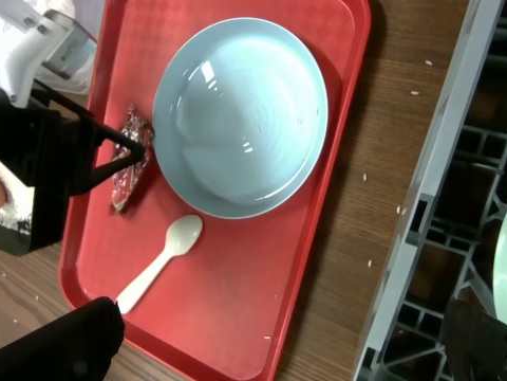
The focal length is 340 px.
In an image editor, if I drag the red shiny wrapper at <133, 123> horizontally until it overlaps the gripper, which direction, left or right, do I drag?
A. left B. right
B
Counting pixel rows from the top of the image, which of the white spoon at <183, 233> or the red shiny wrapper at <133, 123> has the higher row index?
A. the red shiny wrapper B. the white spoon
B
After a quarter turn to the left, which edge would the red shiny wrapper at <133, 123> be closer to, the top or bottom?
A. bottom B. top
A
